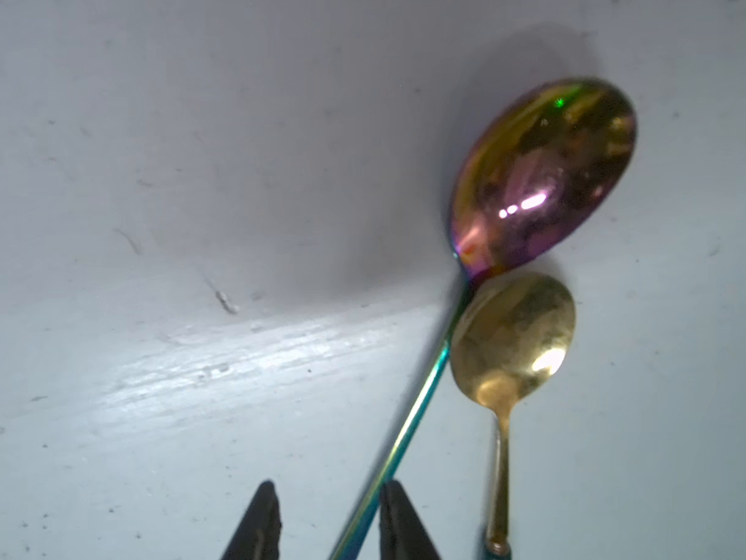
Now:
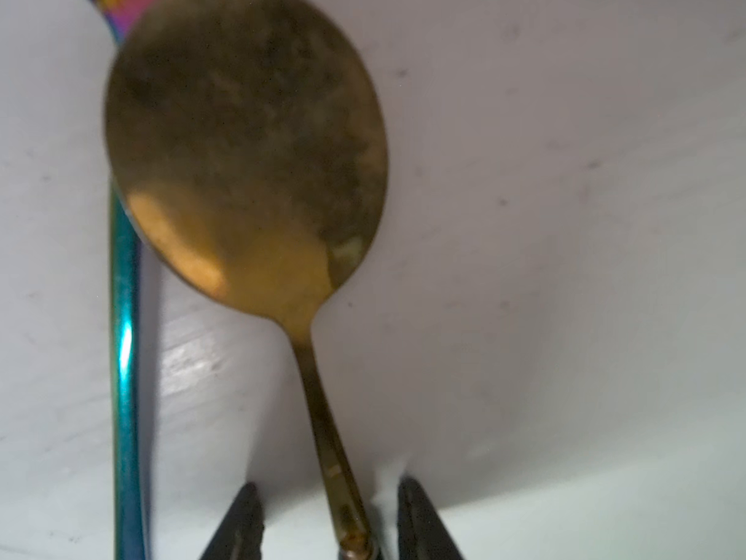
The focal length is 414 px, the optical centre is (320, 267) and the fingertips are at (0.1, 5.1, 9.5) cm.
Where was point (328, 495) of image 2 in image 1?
[493, 515]
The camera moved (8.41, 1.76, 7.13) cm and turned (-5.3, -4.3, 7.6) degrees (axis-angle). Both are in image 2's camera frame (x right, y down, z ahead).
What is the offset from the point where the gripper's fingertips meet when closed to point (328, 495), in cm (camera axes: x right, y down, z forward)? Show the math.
Same point in image 1: (493, 515)
Lens distortion: small
With the camera's turn undone = (493, 515) rotated by (5.3, 4.3, -7.6) degrees = (550, 447)
Disparity in x = 550 - 328 = 222 px
Pixels from centre = 550 - 320 = 230 px
Depth = (focal length * move right - pixels from centre * move ahead) / disparity = (414 * 8.41 - 230 * 7.13) / 222 = (3481.74 - 1639.9) / 222 = 1841.84 / 222 = 8.3 cm
Right of the camera: about 0.2 cm
Down from the camera: about 4.3 cm
From the fingertips = (right, down, depth) - fingertips = (0.2, 4.3, 8.3) - (0.1, 5.1, 9.5) = (0.1, -0.8, -1.2) cm
Is that point where the fingertips would close? maybe
